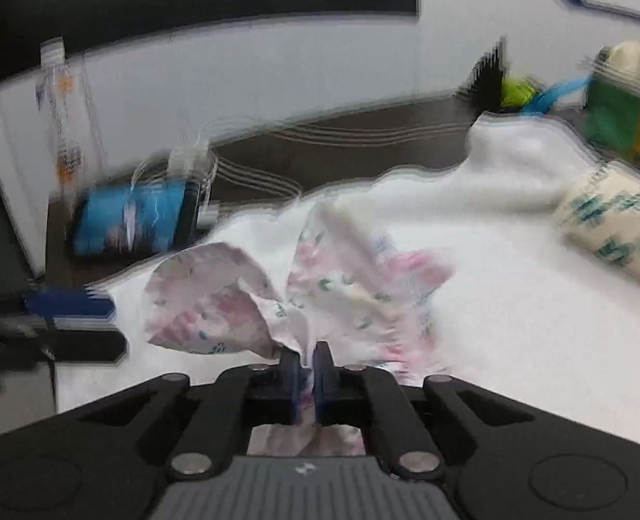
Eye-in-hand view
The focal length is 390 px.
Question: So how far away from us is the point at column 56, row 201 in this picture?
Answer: around 45.1cm

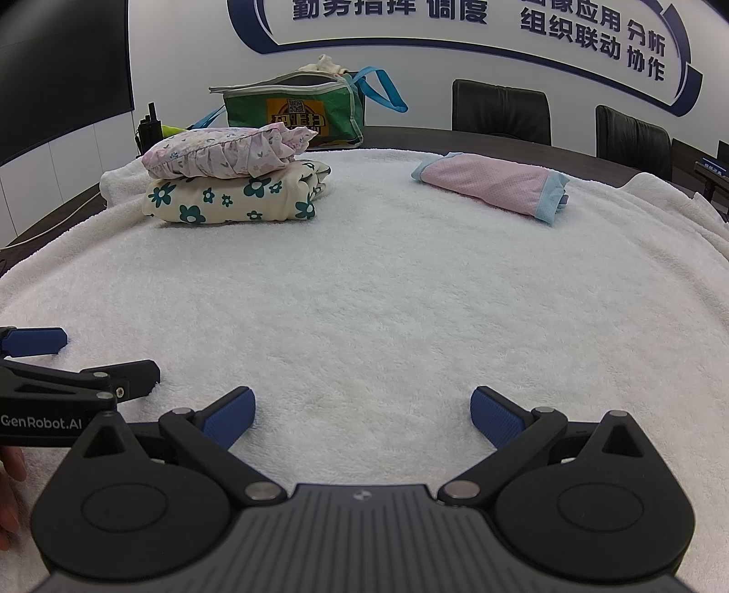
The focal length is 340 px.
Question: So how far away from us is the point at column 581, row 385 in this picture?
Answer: around 15.1cm

